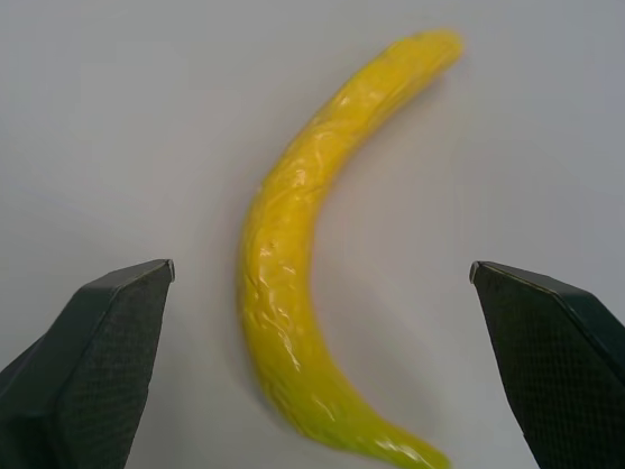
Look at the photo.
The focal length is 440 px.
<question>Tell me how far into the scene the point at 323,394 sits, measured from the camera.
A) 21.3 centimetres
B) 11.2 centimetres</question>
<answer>B) 11.2 centimetres</answer>
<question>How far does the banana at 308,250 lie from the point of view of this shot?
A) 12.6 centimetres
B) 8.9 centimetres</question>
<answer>A) 12.6 centimetres</answer>
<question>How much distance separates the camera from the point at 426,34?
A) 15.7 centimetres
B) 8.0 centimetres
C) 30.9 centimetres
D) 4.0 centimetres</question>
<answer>A) 15.7 centimetres</answer>
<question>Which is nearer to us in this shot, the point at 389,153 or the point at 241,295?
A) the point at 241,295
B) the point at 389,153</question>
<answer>A) the point at 241,295</answer>
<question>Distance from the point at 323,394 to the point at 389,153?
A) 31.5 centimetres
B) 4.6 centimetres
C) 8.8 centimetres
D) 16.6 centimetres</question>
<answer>C) 8.8 centimetres</answer>
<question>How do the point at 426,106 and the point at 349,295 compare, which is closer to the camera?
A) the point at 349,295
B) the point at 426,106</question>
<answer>A) the point at 349,295</answer>
